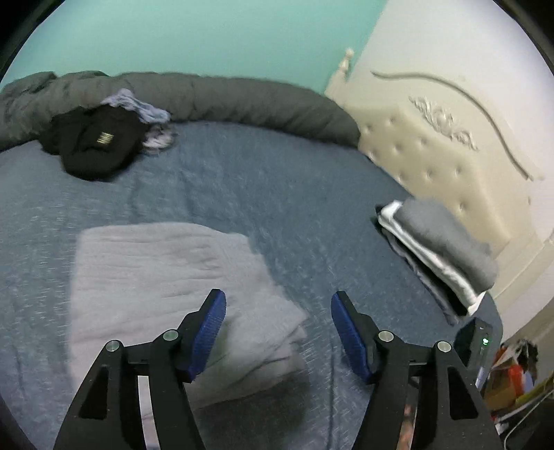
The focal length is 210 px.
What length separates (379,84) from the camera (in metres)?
0.784

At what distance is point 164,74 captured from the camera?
22.06 inches

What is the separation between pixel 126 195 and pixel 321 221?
417mm

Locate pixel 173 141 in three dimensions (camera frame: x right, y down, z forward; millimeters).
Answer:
(-295, -267, 511)

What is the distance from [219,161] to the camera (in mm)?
513

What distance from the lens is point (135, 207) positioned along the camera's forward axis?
0.312 meters

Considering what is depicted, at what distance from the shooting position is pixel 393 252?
49.5 centimetres

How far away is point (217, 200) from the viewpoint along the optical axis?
40.5 cm

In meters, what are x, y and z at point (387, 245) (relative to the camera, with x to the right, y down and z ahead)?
(0.284, 0.024, 0.507)

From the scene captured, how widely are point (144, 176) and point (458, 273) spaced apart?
0.704m

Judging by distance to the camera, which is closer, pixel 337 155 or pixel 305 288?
pixel 305 288

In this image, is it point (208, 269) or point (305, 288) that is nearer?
point (208, 269)

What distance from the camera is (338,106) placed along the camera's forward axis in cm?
86.6

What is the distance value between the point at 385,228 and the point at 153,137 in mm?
672

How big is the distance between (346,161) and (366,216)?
1.163 feet

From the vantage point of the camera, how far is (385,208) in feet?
1.706

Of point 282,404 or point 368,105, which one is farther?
point 368,105
